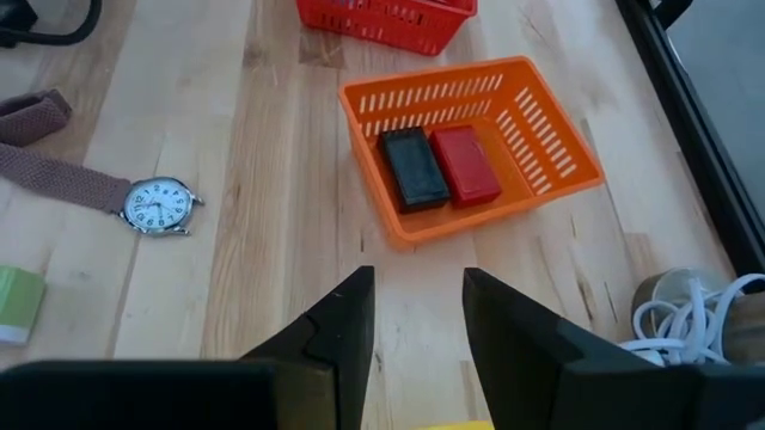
Q1. Give me the fingertip distance to the orange basket at (x=493, y=96). A rough figure will do.
A1. 10 in

Q2. gripper to the green plug block at (x=22, y=284): go left or go right?
A2. Left

Q3. What direction, left or right, puts the gripper in line with the brown-strap watch at (x=155, y=202)?
A3. Left

Q4. I need the offset from my fingertips to the brown strap at (x=36, y=114) along my own left/right, up/down and forward/back axes. A rough figure will do.
A4. Left by 9 in / up by 1 in / forward by 6 in

